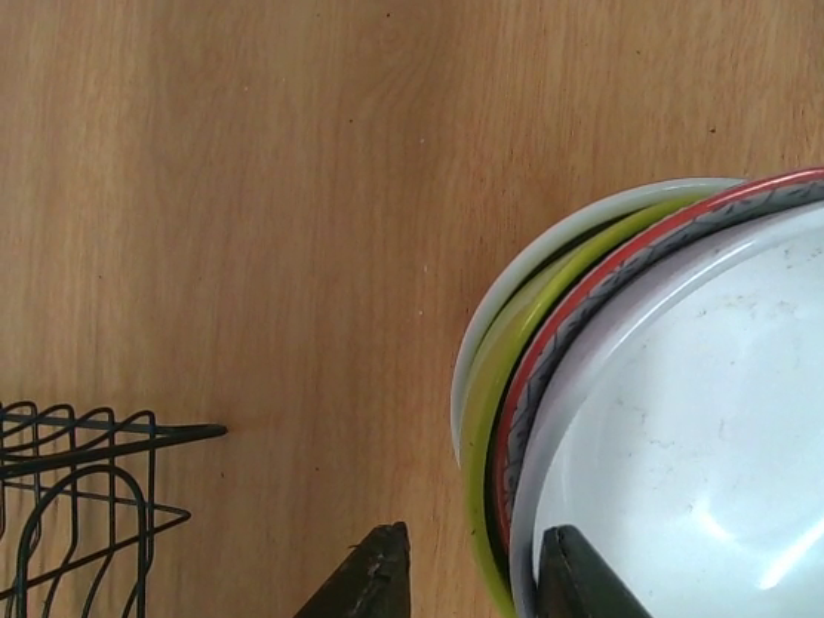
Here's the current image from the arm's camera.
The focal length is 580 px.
Input: On the image's horizontal axis, does the white bowl at <735, 436> fall left or right of the dish rack at <83, 517>?
Output: Right.
Input: In comparison to the white bowl at <735, 436>, how is the dish rack at <83, 517> placed relative to the camera: farther or closer?
Output: Farther.
